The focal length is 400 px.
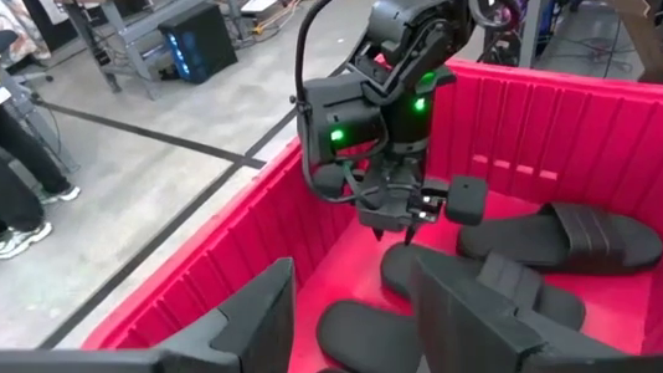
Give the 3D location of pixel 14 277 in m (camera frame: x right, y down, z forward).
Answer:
(-1.655, 0.475, 2.003)

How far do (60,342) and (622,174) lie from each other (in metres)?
2.014

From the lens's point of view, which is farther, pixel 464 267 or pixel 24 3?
pixel 24 3

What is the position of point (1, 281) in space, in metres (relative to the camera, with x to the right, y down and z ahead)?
(-1.717, 0.494, 1.996)

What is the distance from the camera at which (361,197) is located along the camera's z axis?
0.407 metres

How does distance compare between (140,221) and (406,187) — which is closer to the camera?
(406,187)

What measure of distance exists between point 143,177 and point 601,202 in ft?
8.155

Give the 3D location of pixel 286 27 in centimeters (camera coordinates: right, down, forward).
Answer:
(-45.1, -156.0, 402.4)

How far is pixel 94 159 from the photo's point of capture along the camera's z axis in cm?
276.9

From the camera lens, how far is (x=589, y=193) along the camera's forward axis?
561 millimetres

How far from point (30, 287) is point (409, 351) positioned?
86.55 inches

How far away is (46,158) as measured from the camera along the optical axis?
232.1 centimetres

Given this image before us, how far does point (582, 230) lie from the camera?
1.644 feet

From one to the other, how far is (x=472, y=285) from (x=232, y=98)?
318.9 centimetres

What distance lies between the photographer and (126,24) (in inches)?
119.24

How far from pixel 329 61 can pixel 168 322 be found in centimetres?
307.1

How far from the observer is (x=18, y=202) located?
6.865 feet

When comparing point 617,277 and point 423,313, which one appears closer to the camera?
point 423,313

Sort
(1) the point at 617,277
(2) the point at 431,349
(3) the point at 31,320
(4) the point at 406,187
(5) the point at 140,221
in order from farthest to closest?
(5) the point at 140,221, (3) the point at 31,320, (1) the point at 617,277, (4) the point at 406,187, (2) the point at 431,349

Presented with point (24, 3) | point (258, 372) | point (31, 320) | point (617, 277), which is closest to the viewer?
point (258, 372)

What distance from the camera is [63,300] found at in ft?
5.971

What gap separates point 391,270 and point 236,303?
495mm

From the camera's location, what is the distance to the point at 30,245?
217.3cm
